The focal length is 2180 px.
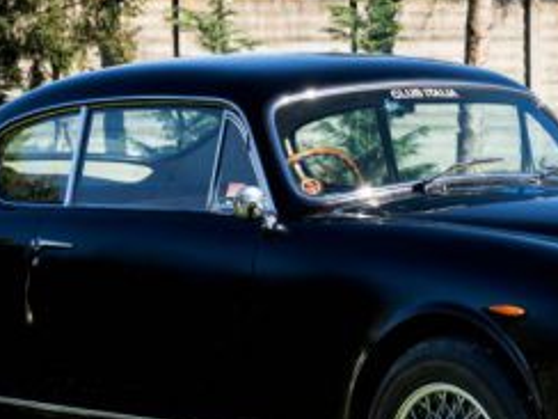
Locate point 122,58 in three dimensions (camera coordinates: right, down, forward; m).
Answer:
(-1.59, -1.53, 22.26)

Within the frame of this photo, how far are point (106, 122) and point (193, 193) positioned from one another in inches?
24.8

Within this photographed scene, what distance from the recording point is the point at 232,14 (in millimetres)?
22476

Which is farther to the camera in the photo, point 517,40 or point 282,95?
point 517,40

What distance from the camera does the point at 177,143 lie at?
801 centimetres

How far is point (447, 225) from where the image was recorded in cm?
713

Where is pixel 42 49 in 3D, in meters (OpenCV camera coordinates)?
(-2.39, -1.61, 22.17)

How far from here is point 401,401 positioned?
693cm

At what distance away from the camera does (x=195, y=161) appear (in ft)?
26.0

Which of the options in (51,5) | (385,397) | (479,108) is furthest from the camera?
(51,5)

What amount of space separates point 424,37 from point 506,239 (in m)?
17.1

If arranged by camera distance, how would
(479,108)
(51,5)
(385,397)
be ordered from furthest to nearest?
(51,5) → (479,108) → (385,397)

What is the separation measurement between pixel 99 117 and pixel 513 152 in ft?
5.18

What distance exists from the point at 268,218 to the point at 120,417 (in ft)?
3.18

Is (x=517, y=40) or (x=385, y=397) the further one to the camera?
(x=517, y=40)

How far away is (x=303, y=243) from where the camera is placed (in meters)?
7.39

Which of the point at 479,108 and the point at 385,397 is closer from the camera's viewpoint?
the point at 385,397

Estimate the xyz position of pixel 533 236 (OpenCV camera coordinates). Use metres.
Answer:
(0.82, 0.09, 6.96)

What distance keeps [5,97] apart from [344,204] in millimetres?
15464

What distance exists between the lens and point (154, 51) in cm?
2327

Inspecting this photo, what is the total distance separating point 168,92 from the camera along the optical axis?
8078 mm

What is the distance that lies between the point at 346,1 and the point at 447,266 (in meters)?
16.6

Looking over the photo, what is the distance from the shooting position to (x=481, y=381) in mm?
6691
